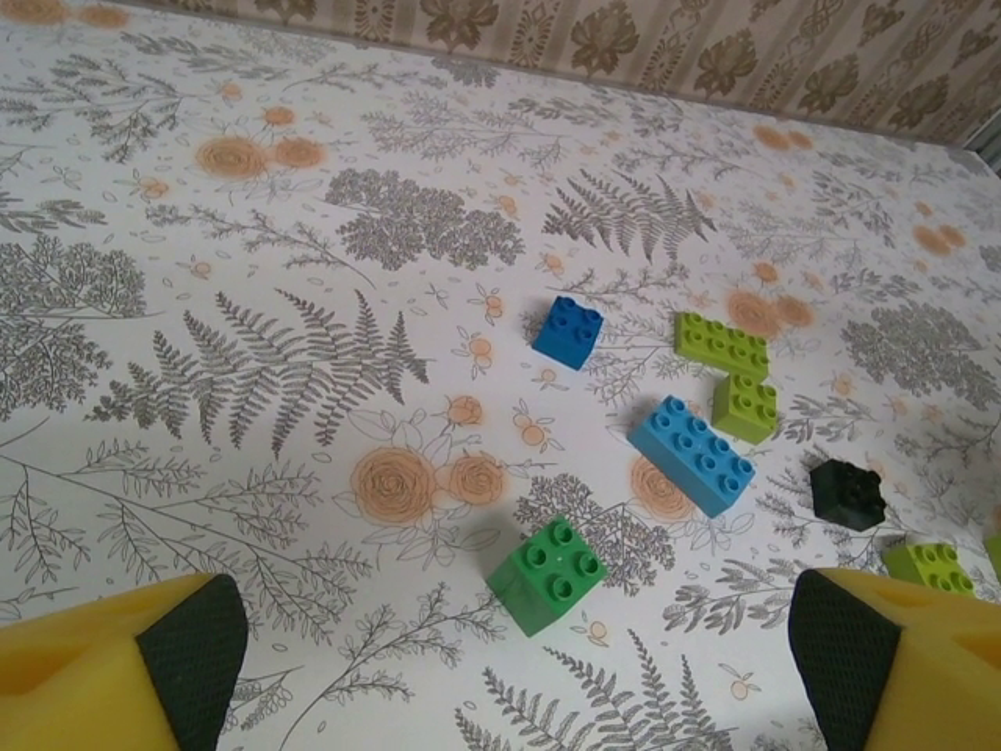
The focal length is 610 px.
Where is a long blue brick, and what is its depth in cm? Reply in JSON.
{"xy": [692, 454], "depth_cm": 33.0}
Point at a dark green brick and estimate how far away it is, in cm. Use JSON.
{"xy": [548, 574], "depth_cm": 24.7}
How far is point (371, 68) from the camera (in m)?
0.475
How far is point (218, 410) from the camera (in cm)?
28.7
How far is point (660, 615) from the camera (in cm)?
29.3
